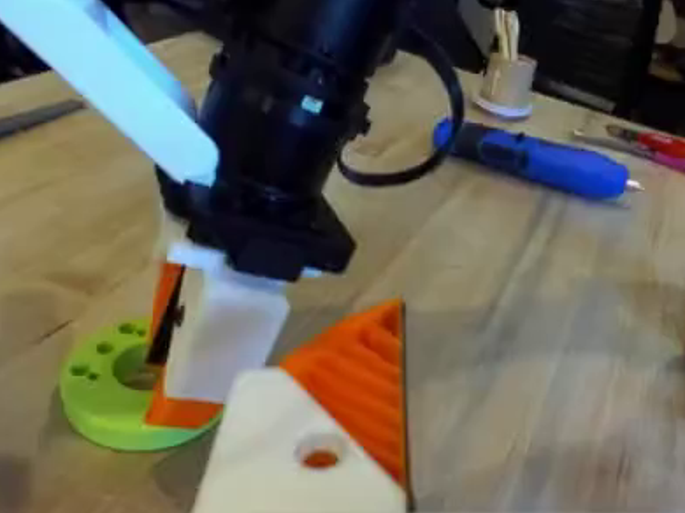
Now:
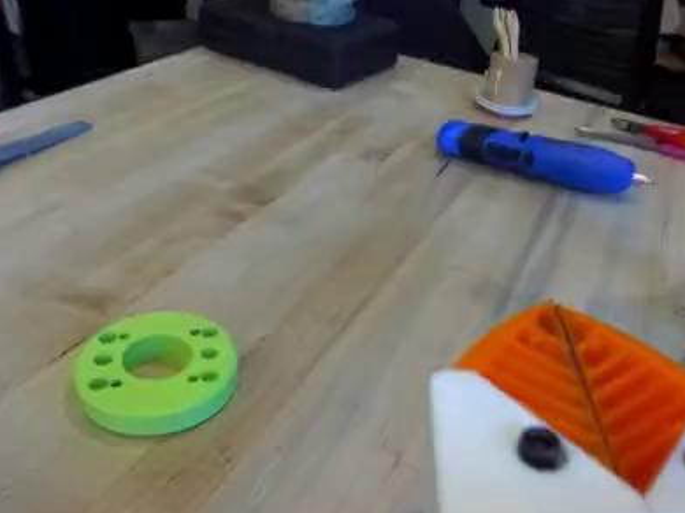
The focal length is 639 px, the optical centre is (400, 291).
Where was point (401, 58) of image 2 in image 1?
[399, 54]
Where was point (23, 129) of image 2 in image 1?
[14, 104]
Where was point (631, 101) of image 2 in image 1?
[623, 108]
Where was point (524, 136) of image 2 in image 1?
[520, 137]
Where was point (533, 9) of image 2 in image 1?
[531, 12]
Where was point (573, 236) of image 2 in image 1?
[565, 239]
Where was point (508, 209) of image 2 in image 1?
[502, 210]
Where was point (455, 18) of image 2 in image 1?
[453, 16]
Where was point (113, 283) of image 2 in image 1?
[102, 265]
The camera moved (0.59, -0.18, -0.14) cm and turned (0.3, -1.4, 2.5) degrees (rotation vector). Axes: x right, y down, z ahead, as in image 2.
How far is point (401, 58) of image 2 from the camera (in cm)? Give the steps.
In image 1: (399, 54)
Lens distortion: small
Corrected for the turn = (399, 54) rotated by (-0.3, 1.4, -2.5) degrees = (404, 58)
Parallax in x = 404 - 401 = 3 px, too small to triangulate
Estimated depth ≈ 96.5 cm
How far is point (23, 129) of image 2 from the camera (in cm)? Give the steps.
In image 1: (14, 104)
Lens distortion: small
Corrected for the turn = (14, 104) rotated by (-0.3, 1.4, -2.5) degrees = (28, 127)
Parallax in x = 28 - 23 = 5 px, too small to triangulate
Estimated depth ≈ 62.3 cm
